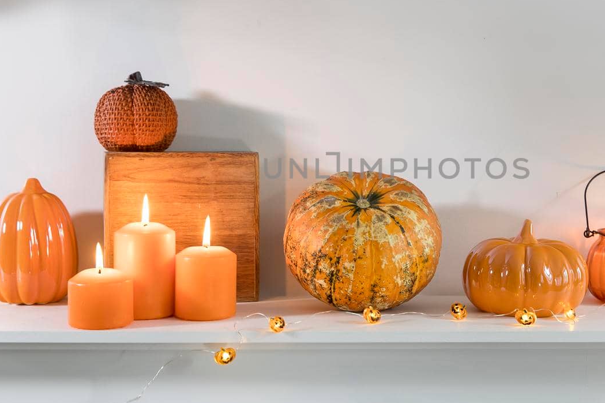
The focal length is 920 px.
Query: Before the grasp: does the orange pillar candle near (147, 263) fit within a 4.9 centimetres grip aperture? Answer yes or no.
Result: no
Query: How long is the wooden box physically? Measure in centimetres. No need to be exact. Number only.
Result: 19
Query: What's your best estimate of how long the orange pillar candle near (147, 263) is? Measure in centimetres. No need to be exact. Number only.
Result: 13
